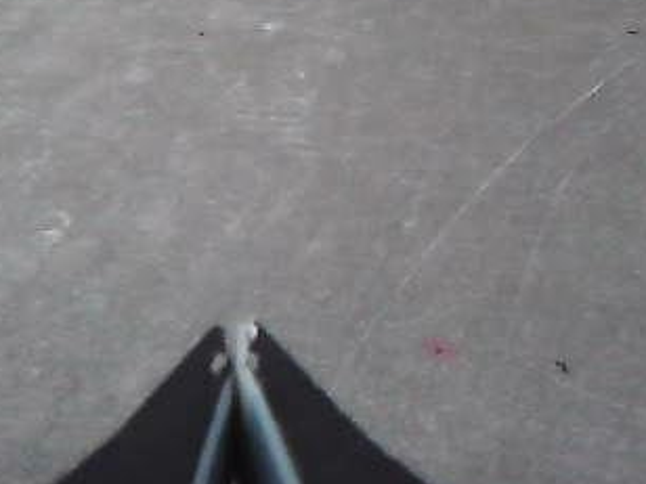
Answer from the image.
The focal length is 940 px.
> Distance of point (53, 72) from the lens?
Roughly 480 mm.
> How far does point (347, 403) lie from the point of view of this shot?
Roughly 293 mm.
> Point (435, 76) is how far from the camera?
Roughly 461 mm.
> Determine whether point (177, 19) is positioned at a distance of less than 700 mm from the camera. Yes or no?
Yes.
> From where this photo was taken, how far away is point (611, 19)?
Roughly 503 mm.
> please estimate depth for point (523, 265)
Roughly 342 mm.
